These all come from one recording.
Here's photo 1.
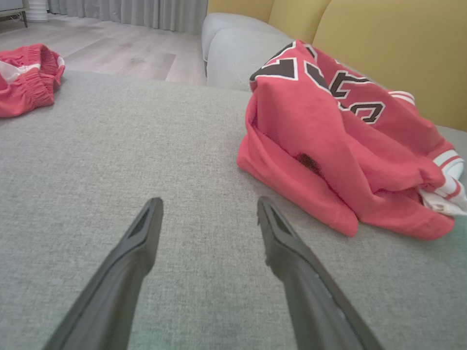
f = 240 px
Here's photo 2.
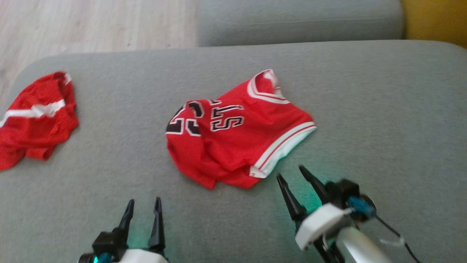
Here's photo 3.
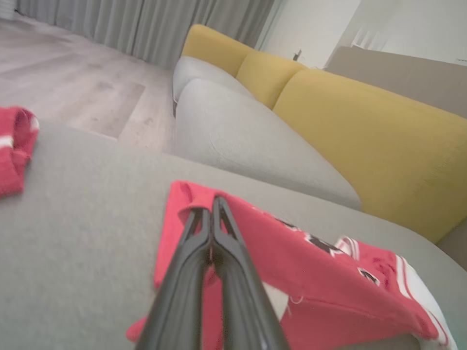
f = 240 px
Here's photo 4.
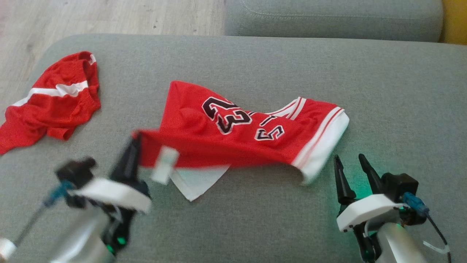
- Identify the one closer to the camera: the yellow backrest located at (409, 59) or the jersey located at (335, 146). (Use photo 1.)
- The jersey.
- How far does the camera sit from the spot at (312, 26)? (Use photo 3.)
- 217.7 cm.
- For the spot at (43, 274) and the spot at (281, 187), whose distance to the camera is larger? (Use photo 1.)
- The spot at (281, 187).
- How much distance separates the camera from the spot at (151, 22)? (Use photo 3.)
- 303.1 cm.
